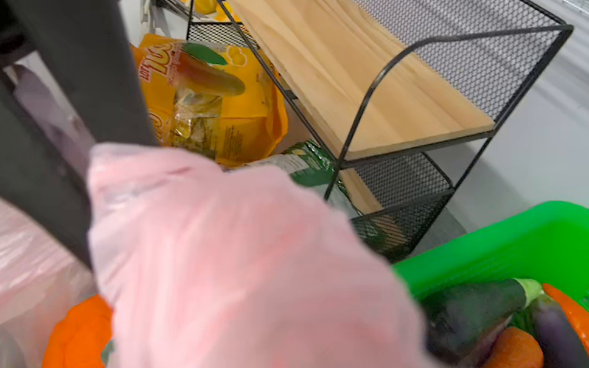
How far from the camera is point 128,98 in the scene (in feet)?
0.246

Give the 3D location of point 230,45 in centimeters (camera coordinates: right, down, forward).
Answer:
(-7.8, -15.7, 47.3)

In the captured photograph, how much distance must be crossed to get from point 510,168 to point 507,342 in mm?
196

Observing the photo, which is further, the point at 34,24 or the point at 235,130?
the point at 235,130

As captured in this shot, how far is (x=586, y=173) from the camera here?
1.405 feet

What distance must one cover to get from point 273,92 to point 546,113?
0.285m

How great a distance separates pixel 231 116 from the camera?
407mm

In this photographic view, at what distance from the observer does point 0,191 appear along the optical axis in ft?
0.221

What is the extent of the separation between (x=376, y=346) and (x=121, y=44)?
2.44 inches

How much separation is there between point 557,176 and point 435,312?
0.238m

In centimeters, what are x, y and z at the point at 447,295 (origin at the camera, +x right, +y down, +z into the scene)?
(11.2, 7.5, 32.8)

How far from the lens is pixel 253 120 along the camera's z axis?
410 mm

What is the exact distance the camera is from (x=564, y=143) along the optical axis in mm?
437

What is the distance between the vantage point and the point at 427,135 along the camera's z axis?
0.298m

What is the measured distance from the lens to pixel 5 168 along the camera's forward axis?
0.066 metres

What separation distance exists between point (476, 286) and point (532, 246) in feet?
0.302

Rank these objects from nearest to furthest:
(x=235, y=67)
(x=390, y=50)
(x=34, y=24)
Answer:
(x=34, y=24), (x=390, y=50), (x=235, y=67)

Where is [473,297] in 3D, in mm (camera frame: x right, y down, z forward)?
(135, 78, 339)

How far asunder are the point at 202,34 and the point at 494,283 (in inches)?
15.30

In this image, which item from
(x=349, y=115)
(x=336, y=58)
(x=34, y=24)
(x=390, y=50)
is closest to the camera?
(x=34, y=24)

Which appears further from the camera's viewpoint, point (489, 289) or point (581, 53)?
point (581, 53)

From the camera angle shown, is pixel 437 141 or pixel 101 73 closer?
pixel 101 73

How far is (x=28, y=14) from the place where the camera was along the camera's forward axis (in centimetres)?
6.2
